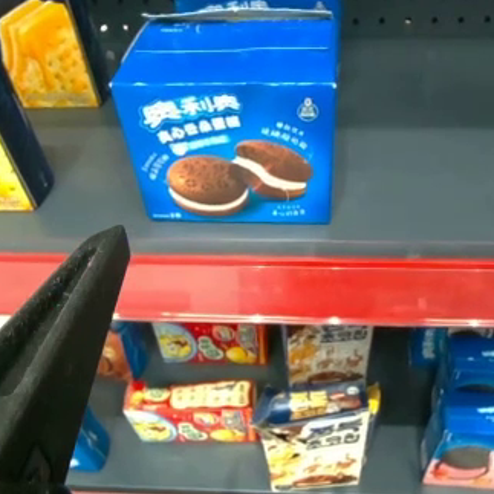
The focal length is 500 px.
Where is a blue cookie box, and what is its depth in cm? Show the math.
Location: (230, 77)
Edge pixels: (121, 120), (334, 120)
Size in pixels = 334 - 121 = 213 px
Physical size ≈ 9.7 cm
Depth = focal length · physical size / size in pixels = 500 · 9.7 / 213 = 22.8 cm
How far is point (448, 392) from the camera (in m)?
0.519
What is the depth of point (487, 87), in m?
0.386
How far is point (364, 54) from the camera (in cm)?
42.5
